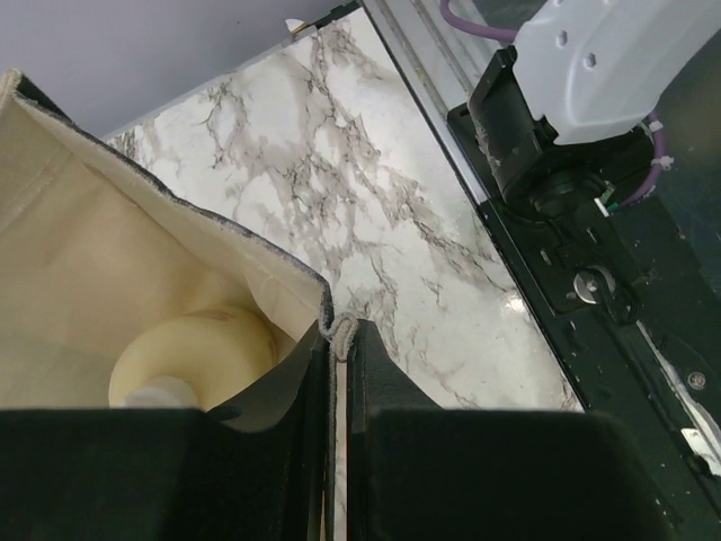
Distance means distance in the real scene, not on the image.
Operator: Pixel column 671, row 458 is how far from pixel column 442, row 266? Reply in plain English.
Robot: The distance of pixel column 442, row 266 from pixel column 671, row 458 is about 21.6 centimeters.
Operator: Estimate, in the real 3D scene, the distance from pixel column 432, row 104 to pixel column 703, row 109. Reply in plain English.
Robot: A string stretched from pixel column 432, row 104 to pixel column 703, row 109 would measure 22.1 centimeters.
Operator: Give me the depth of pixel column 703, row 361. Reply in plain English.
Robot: Looking through the camera, pixel column 703, row 361 is about 31.8 centimeters away.
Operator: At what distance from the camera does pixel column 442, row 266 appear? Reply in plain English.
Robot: From the look of it, pixel column 442, row 266 is 37.2 centimeters from the camera.
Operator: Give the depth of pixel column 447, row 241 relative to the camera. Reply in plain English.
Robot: The distance from the camera to pixel column 447, row 241 comes out to 37.6 centimeters.
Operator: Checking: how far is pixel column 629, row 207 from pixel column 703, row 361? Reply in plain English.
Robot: The straight-line distance between pixel column 629, row 207 and pixel column 703, row 361 is 12.6 centimeters.
